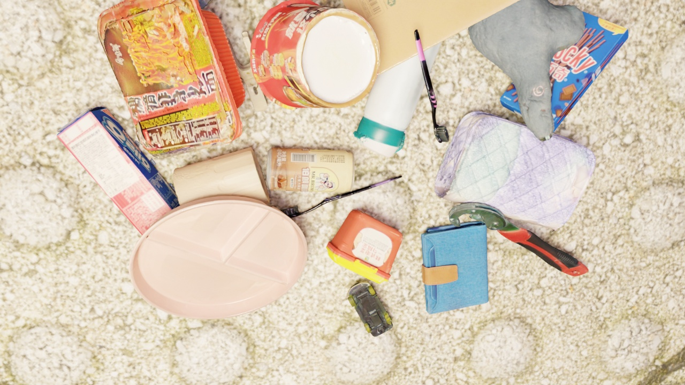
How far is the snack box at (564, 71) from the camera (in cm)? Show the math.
Opposite edges: (595, 16), (518, 113)
Actual span ~ 16.8 cm
Apparent span = sqrt((595 - 518)**2 + (113 - 16)**2) = 124 px
Focal length ~ 490 px
Depth = focal length * actual span / apparent span = 490 * 16.8 / 124 = 66.4 cm
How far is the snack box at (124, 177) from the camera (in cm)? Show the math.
Opposite edges: (77, 117), (161, 218)
Actual span ~ 17.2 cm
Apparent span = sqrt((161 - 77)**2 + (218 - 117)**2) = 131 px
Depth = focal length * actual span / apparent span = 490 * 17.2 / 131 = 64.3 cm
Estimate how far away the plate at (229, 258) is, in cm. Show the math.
Opposite edges: (131, 257), (306, 257)
Actual span ~ 23.4 cm
Apparent span = 306 - 131 = 175 px
Depth = focal length * actual span / apparent span = 490 * 23.4 / 175 = 65.5 cm
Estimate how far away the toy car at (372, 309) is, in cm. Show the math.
Opposite edges: (355, 284), (384, 332)
Actual span ~ 8.5 cm
Apparent span = sqrt((384 - 355)**2 + (332 - 284)**2) = 56 px
Depth = focal length * actual span / apparent span = 490 * 8.5 / 56 = 74.4 cm
